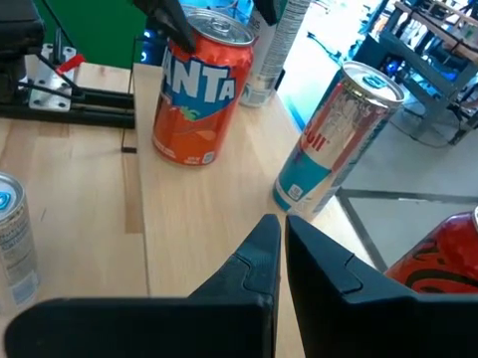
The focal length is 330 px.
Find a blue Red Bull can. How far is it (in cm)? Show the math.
Position in the image: (350, 119)
Opposite edges: (306, 125), (359, 157)
Span in the image = √((359 - 306)² + (157 - 125)²) = 62 px
Real span ≈ 4.7 cm
Distance = focal length · real span / span in the image = 330 · 4.7 / 62 = 25.0 cm
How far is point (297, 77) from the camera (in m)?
3.12
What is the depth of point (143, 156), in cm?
29.0
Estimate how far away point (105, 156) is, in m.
0.46
